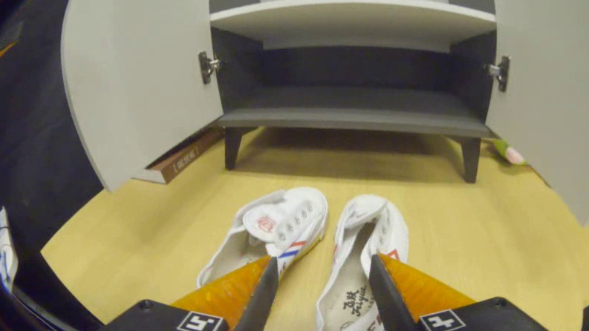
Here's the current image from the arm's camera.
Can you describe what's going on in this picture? A pair of white sneakers sits on a light yellow wooden surface in front of a small cabinet with its doors open. The cabinet is grey inside and looks empty, and a gripper's orange-padded fingers reach in from the bottom of the picture.
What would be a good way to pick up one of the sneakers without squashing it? Grip it gently by one side wall near the opening and lift it slowly, keeping it level.
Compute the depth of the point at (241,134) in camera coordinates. about 427 millimetres
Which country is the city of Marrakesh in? Morocco
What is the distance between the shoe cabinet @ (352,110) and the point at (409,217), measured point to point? about 205 millimetres
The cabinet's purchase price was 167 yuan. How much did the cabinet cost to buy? The cabinet cost 167 yuan.
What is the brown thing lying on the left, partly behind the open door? It looks like a thick brown book or a book-shaped box.
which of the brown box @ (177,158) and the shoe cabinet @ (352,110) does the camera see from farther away the brown box
